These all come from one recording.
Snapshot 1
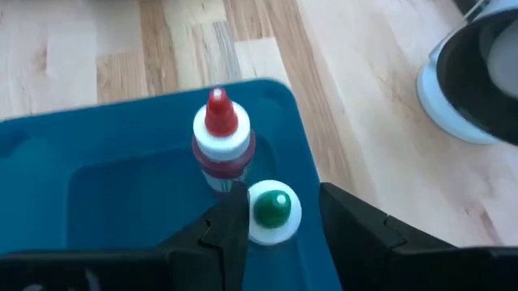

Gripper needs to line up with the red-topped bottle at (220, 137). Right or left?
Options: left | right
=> left
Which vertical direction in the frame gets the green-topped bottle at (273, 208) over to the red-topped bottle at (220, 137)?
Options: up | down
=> up
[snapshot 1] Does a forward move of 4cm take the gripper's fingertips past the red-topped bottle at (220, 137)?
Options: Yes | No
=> Yes
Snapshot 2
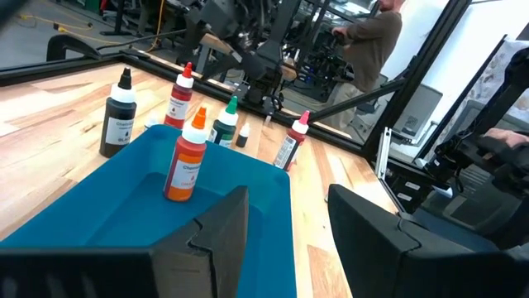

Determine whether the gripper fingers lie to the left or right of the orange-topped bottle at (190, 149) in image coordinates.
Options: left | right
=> right
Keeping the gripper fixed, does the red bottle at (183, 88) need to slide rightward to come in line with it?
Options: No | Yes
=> Yes
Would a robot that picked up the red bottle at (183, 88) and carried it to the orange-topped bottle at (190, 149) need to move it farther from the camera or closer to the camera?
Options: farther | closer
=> closer
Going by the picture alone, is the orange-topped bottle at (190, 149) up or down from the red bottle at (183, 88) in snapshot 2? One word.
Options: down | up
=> down
